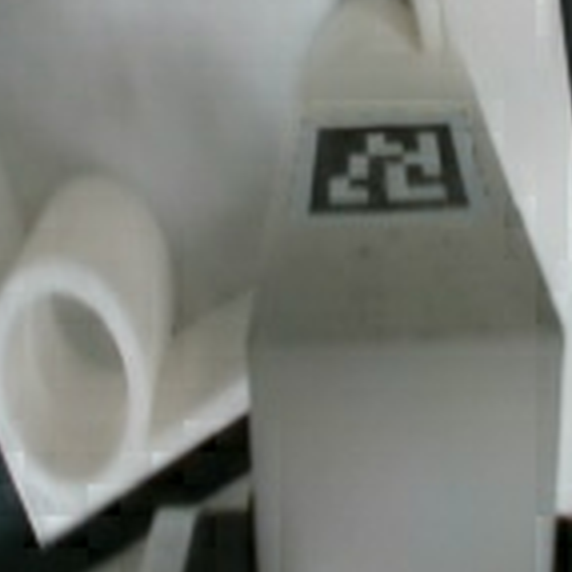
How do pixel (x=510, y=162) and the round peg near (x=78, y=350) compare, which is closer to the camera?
Pixel (x=510, y=162)
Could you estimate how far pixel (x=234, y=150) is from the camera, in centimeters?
Approximately 14.8 cm
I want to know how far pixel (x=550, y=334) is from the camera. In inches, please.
Approximately 2.3 in
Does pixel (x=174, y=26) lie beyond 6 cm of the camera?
Yes
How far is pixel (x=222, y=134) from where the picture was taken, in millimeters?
Approximately 147 mm
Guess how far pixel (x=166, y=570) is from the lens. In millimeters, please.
Approximately 79 mm
